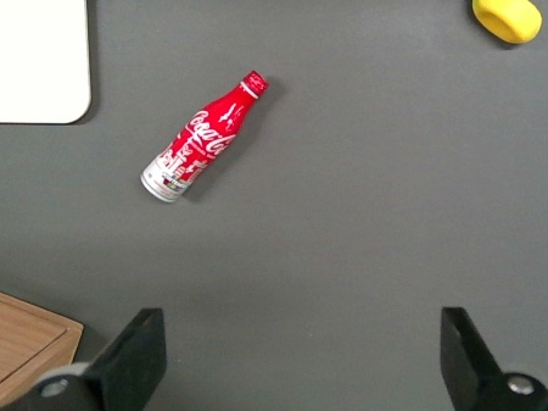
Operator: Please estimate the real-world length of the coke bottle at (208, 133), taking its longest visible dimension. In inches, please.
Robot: 7.6 inches
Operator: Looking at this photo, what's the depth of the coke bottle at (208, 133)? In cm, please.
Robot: 54.4 centimeters
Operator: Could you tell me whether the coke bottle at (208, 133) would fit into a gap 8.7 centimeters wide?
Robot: Yes
